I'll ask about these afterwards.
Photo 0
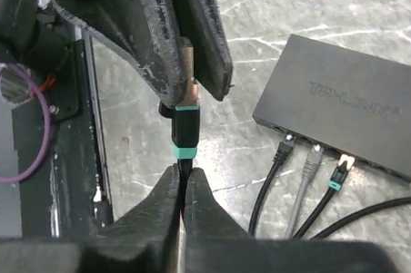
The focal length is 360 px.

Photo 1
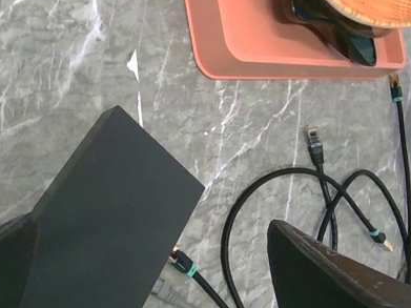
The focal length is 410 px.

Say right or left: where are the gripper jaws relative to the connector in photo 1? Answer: Left
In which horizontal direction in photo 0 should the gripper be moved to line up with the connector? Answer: Right
